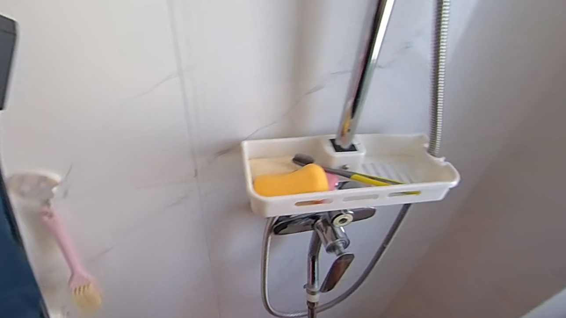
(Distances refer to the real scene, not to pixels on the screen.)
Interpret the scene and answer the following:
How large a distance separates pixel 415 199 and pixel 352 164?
9.4 cm

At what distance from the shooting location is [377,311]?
54.03 inches

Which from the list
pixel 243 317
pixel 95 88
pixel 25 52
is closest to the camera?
pixel 25 52

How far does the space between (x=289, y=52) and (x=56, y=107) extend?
0.899 ft

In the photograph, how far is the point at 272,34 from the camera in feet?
1.175

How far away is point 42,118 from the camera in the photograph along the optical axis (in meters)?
0.356

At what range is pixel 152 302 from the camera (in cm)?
105.5

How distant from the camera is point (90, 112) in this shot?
0.373 m

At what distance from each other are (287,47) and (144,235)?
89.4 centimetres

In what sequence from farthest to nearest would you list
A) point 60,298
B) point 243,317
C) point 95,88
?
1. point 243,317
2. point 60,298
3. point 95,88

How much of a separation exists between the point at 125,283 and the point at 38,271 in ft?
1.730

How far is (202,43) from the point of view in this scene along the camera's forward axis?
13.60 inches

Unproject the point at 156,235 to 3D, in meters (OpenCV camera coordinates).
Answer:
(-0.425, 0.257, 1.051)

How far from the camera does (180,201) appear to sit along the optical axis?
508 millimetres

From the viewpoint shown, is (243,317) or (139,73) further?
(243,317)

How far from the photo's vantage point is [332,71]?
0.411 meters

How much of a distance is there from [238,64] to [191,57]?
0.055m

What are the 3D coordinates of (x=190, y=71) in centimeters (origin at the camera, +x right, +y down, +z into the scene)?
(-10.7, -10.1, 36.3)

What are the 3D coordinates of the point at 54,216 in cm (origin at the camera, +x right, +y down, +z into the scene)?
(-31.8, 8.0, 43.7)

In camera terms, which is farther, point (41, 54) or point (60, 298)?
point (60, 298)

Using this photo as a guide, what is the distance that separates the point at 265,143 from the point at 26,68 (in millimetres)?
269

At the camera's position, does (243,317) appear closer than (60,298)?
No

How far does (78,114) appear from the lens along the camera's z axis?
0.368 m
